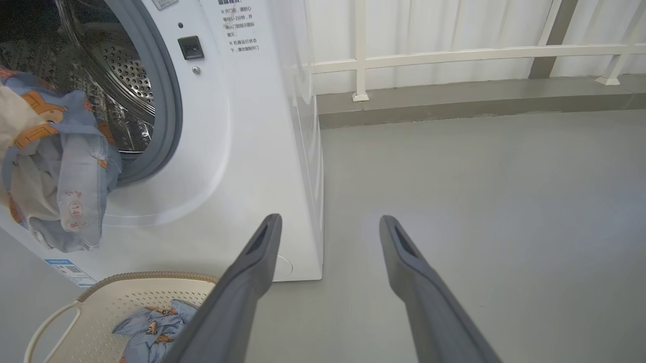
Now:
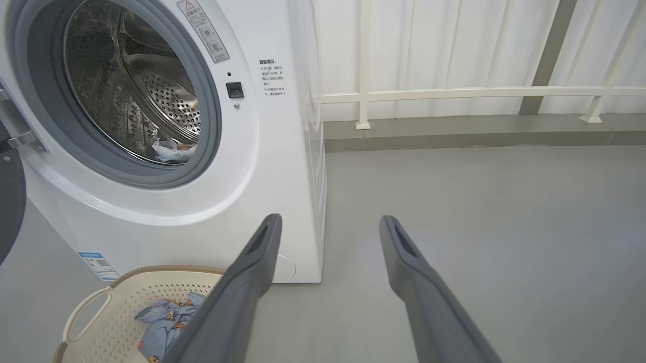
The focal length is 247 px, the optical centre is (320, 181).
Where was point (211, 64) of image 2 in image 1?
[154, 13]
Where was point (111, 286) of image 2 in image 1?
[79, 300]
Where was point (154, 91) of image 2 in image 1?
[117, 66]
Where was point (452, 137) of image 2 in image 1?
[459, 106]
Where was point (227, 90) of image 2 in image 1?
[181, 49]
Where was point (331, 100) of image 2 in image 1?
[324, 69]
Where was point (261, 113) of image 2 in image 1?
[229, 78]
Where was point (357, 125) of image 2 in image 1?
[354, 96]
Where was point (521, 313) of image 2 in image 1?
[548, 303]
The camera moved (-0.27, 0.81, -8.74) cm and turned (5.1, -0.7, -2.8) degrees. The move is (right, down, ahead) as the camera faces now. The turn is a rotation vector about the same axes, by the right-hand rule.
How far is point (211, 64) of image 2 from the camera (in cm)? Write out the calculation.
In image 1: (154, 13)
Lens distortion: too large to triangulate
Depth ≈ 34.4 cm
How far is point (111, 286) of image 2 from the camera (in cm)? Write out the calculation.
In image 1: (79, 300)
Lens distortion: too large to triangulate
Depth ≈ 47.6 cm
